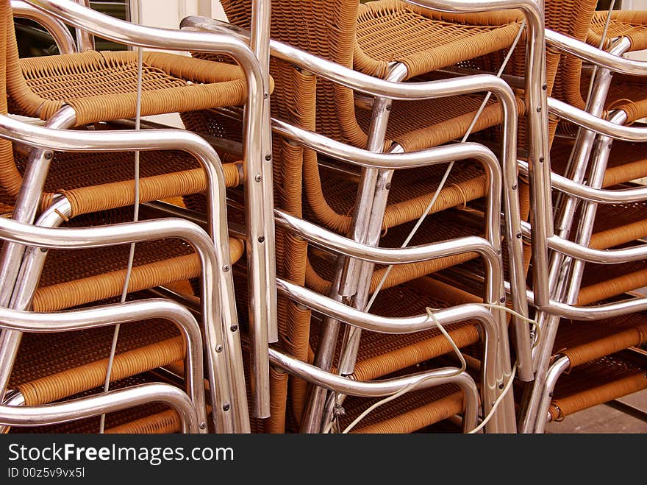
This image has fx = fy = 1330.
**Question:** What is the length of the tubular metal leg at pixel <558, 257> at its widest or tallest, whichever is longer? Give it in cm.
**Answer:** 61.3 centimetres

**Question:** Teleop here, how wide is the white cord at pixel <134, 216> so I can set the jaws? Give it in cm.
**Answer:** 0.5 centimetres

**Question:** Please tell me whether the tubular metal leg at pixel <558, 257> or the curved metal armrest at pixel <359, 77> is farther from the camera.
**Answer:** the tubular metal leg

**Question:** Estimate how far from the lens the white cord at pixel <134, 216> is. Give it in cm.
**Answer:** 157.5 centimetres

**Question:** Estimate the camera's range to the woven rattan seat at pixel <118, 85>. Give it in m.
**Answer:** 1.753 metres

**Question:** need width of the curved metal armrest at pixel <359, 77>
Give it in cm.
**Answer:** 2.3 centimetres

